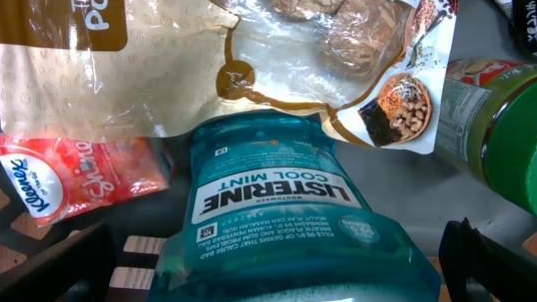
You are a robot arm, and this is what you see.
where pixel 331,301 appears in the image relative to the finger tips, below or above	Below
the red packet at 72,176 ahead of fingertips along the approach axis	6.2 centimetres
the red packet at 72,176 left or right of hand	Left
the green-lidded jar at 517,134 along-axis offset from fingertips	4.8 centimetres
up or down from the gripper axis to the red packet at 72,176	Down
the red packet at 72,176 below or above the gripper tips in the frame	Above
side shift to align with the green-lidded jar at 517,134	Right by 10.0 centimetres
